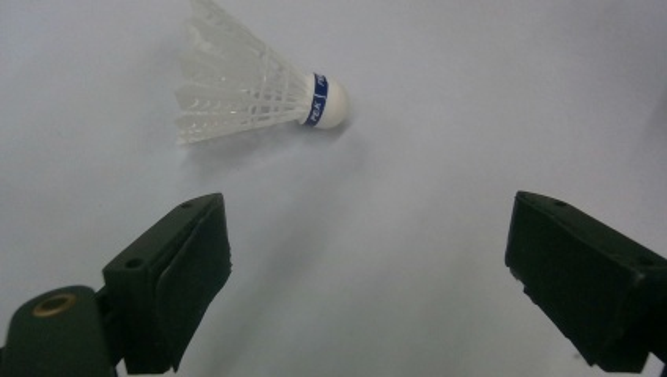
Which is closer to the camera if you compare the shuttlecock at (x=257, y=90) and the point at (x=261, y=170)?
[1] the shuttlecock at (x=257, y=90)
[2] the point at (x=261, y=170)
[1]
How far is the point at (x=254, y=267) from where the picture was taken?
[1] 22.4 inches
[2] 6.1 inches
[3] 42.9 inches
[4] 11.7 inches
[2]
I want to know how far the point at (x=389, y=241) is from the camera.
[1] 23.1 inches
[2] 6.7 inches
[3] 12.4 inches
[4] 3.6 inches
[2]
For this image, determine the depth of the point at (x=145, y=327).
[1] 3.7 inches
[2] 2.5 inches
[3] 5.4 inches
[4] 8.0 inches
[2]
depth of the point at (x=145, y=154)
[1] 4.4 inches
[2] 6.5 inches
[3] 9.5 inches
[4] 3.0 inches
[2]
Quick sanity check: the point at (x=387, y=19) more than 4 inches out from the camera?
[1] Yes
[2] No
[1]
